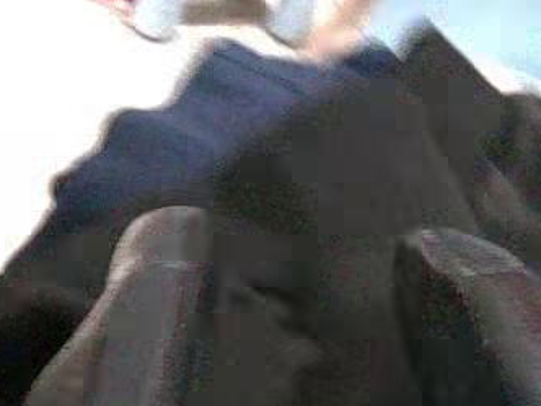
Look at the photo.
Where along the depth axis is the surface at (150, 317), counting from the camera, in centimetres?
6.9 centimetres
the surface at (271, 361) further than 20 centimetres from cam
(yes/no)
No
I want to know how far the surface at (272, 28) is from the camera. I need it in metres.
1.202 metres
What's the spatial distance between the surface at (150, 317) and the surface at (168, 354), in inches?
0.2 inches
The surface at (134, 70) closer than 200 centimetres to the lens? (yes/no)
Yes
